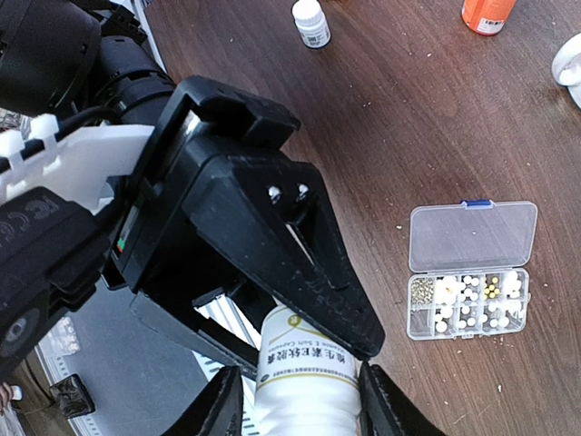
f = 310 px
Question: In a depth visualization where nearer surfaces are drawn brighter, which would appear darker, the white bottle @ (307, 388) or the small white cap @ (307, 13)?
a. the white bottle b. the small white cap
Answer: b

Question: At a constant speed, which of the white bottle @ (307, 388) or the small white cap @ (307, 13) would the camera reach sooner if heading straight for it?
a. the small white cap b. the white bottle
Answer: b

